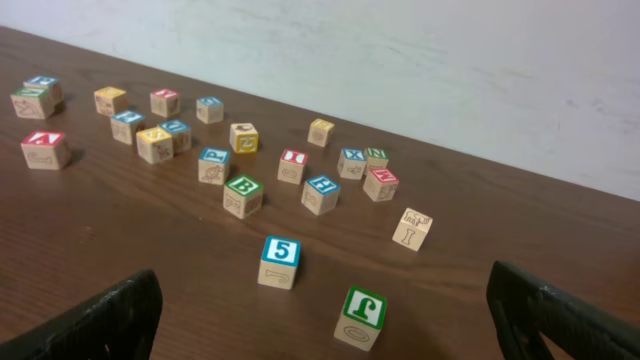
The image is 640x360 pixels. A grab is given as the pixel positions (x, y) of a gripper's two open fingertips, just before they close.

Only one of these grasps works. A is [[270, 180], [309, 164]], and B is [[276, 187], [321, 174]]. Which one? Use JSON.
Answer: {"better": "A", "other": "slips"}

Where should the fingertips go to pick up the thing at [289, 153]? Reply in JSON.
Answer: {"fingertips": [[272, 167], [311, 178]]}

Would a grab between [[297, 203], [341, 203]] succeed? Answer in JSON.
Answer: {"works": true}

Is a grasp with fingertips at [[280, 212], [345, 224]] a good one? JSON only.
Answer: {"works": false, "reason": "misses"}

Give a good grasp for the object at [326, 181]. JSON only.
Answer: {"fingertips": [[289, 191], [348, 207]]}

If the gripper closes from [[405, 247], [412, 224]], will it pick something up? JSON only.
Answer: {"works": true}

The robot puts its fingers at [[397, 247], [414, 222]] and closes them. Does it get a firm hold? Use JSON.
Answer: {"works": true}

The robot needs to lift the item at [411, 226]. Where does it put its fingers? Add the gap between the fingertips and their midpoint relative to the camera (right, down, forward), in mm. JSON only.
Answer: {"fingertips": [[383, 223], [436, 246]], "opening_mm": 62, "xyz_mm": [102, 62, 358]}

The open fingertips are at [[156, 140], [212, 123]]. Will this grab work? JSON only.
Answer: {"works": false, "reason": "finger_hits_object"}

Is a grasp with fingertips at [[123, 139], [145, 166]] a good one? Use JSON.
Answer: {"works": false, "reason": "blocked"}

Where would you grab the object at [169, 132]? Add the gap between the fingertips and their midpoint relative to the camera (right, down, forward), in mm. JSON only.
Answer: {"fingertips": [[130, 158], [196, 138]], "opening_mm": 89, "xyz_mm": [-189, -39, 406]}

